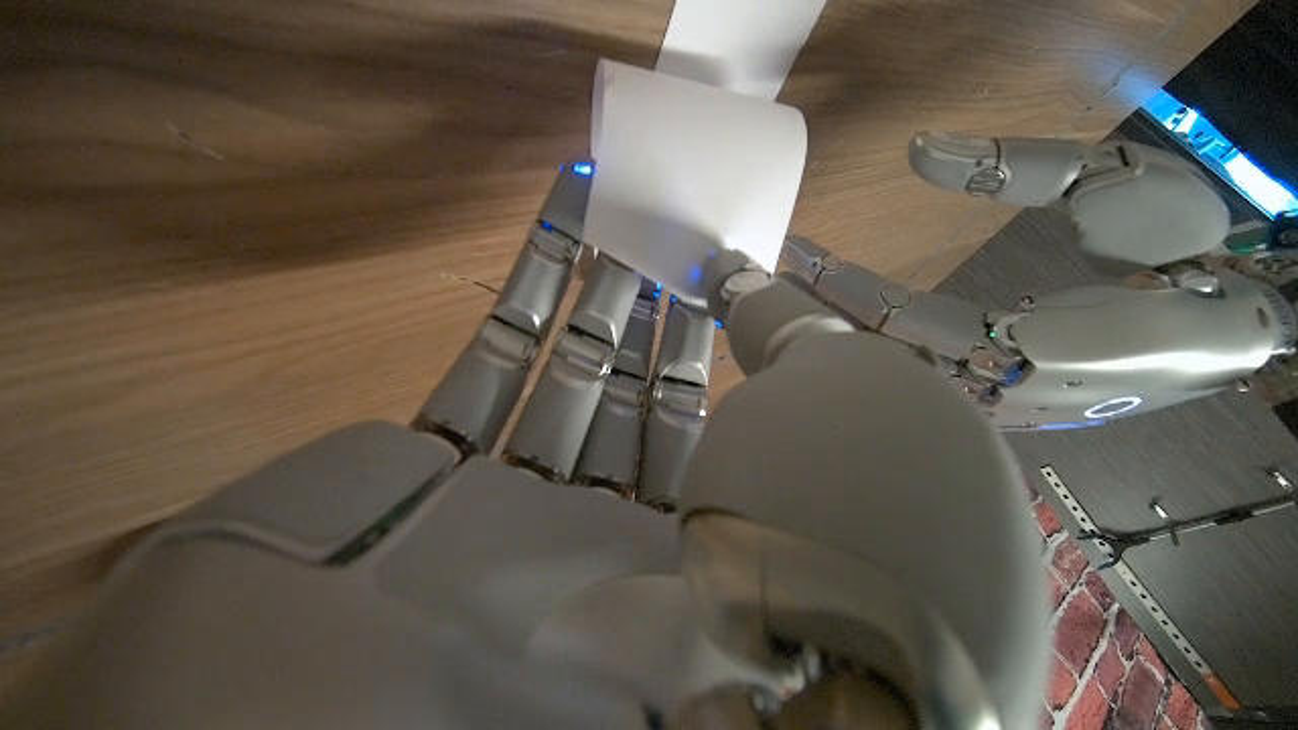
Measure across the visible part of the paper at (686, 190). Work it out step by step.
True size ≈ 5.4 cm
Edge pixels: (596, 167), (789, 217)
Apparent size = √((789 - 596)² + (217 - 167)²) = 199 px
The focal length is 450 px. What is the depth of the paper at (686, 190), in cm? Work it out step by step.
Distance from the camera = focal length · true size / apparent size = 450 · 5.4 / 199 = 12.2 cm
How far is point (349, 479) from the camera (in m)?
0.062
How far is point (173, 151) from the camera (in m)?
0.126
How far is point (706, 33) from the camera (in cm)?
18.4
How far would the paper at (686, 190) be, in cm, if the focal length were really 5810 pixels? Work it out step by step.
Distance from the camera = focal length · true size / apparent size = 5810 · 5.4 / 199 = 157.7 cm
